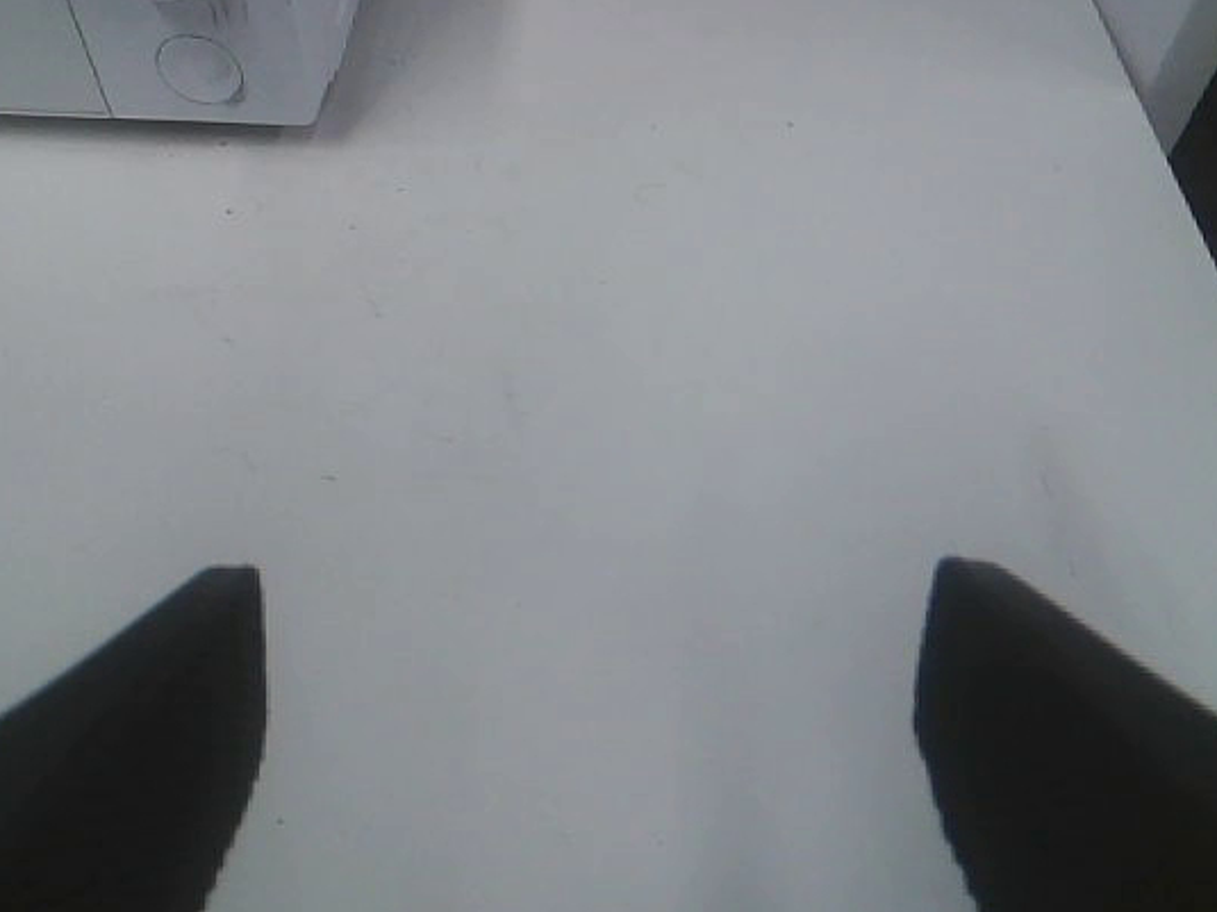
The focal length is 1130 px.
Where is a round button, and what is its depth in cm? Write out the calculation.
Position in the image: (201, 73)
Edges: (160, 70), (242, 70)
Apparent size = 242 - 160 = 82 px
Actual size: about 3.5 cm
Depth = focal length * actual size / apparent size = 1130 * 3.5 / 82 = 48.2 cm
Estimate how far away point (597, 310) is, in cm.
46.5
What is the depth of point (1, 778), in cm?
7.7
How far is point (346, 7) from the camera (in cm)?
55.8
